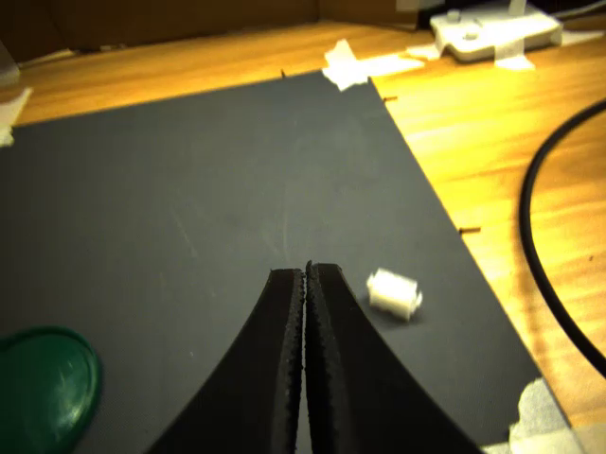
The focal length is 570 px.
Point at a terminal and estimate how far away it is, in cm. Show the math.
Position in the image: (394, 291)
Opposite edges: (365, 282), (421, 304)
Size in pixels = sqrt((421 - 365)^2 + (304 - 282)^2) = 60 px
Real size: about 2.9 cm
Depth = focal length * real size / size in pixels = 570 * 2.9 / 60 = 27.6 cm
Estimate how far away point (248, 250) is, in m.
0.32
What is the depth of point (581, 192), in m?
0.32
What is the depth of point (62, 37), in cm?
48.7
